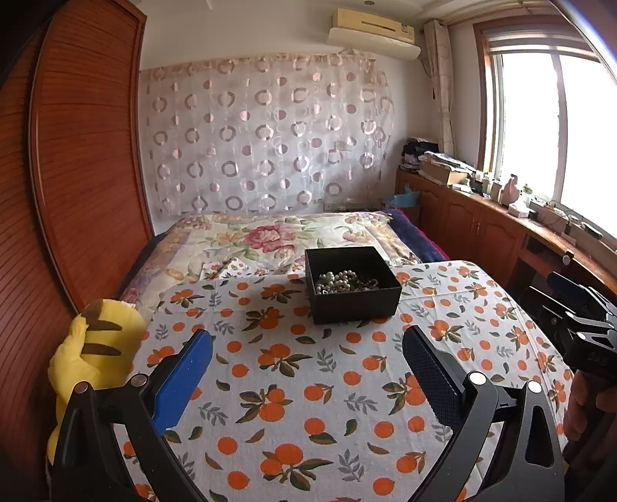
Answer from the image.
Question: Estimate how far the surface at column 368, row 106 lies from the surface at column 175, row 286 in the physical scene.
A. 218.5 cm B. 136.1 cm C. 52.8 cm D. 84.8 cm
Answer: A

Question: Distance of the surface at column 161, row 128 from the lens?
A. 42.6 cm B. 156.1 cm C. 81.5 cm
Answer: B

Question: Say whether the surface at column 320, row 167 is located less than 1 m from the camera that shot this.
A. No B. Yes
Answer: A

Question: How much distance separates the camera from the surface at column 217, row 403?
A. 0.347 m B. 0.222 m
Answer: B

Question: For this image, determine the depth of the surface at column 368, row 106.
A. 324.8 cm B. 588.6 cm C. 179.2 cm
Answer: C

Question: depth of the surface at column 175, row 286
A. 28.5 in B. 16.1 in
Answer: B

